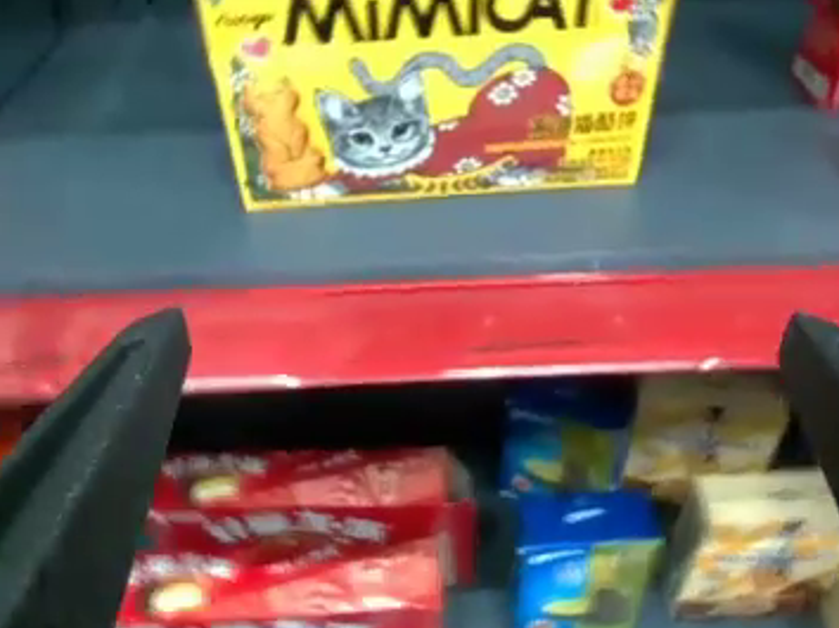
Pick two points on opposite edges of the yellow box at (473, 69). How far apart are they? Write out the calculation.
Physical size: about 17.6 cm
Edges: (212, 69), (660, 69)
Apparent size = 660 - 212 = 448 px
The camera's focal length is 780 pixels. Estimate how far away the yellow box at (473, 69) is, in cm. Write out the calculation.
Depth = focal length * physical size / apparent size = 780 * 17.6 / 448 = 30.6 cm
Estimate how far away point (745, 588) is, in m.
0.623
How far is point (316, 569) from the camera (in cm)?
54.7
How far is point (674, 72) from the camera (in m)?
0.437
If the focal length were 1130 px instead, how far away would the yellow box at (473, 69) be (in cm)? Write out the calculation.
Depth = focal length * physical size / apparent size = 1130 * 17.6 / 448 = 44.4 cm
